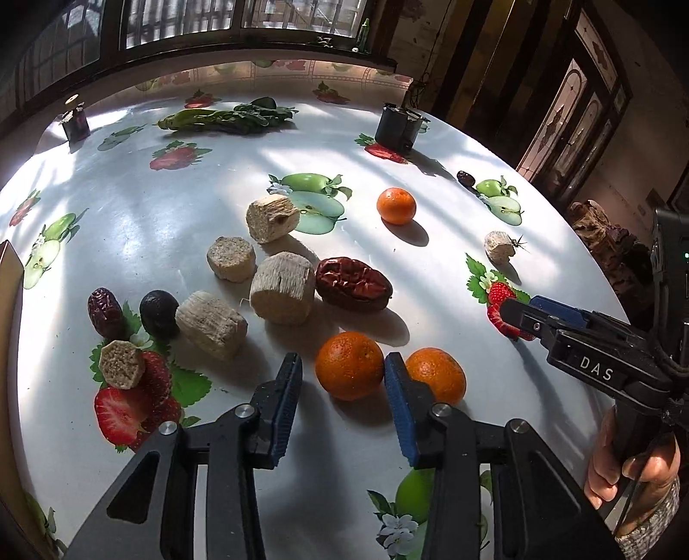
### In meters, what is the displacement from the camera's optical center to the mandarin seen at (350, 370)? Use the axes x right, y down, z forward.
0.003, 0.034, 0.111

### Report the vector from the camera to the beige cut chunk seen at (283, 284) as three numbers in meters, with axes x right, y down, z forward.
-0.028, -0.003, 0.122

